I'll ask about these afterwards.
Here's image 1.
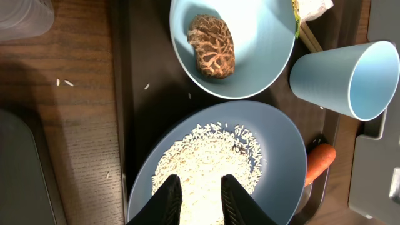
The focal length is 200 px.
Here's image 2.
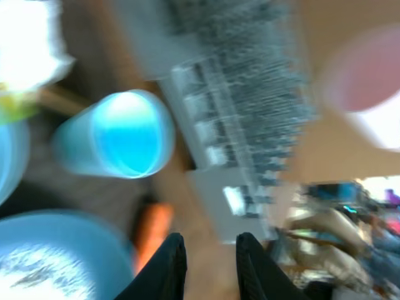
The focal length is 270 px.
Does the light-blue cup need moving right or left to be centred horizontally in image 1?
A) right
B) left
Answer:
B) left
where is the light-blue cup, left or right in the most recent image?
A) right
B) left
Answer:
B) left
